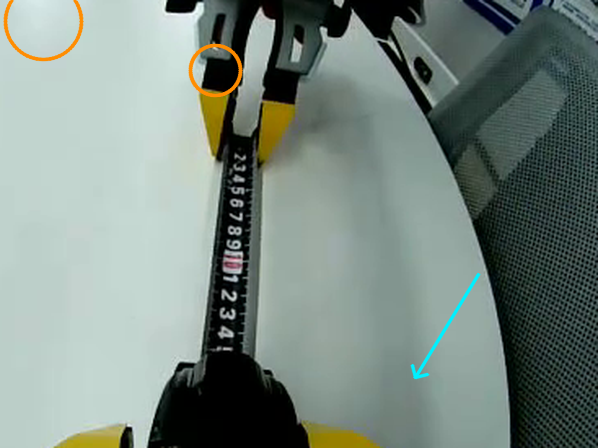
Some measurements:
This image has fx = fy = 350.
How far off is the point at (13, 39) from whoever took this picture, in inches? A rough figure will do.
14 in
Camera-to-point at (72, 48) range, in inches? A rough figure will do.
13 in
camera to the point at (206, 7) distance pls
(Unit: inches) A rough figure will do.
8 in
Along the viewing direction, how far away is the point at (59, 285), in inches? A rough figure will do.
6 in
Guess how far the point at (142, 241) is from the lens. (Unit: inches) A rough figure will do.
8 in
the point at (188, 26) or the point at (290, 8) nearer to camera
The point at (290, 8)
